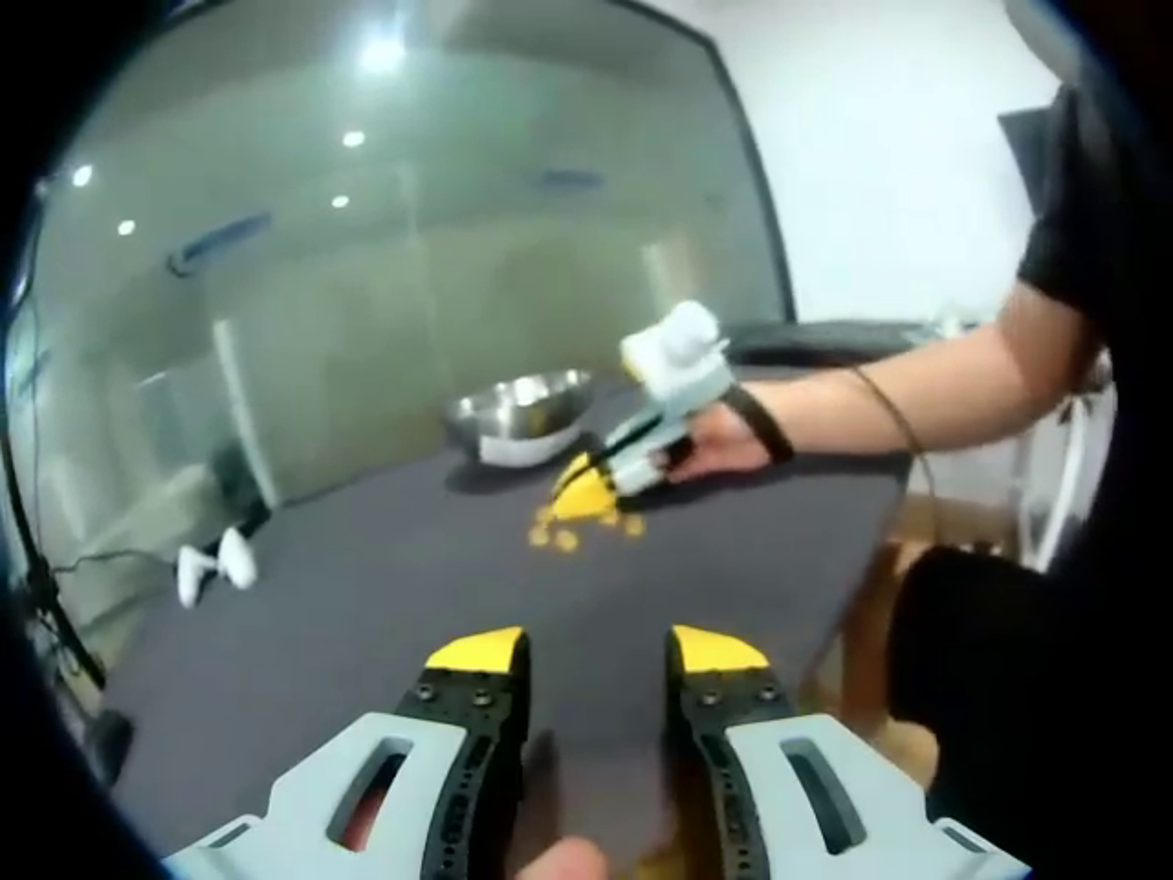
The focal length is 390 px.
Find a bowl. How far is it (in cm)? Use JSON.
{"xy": [523, 420], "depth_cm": 39.8}
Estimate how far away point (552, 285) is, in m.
0.823
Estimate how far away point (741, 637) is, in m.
0.169
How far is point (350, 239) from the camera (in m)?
0.546
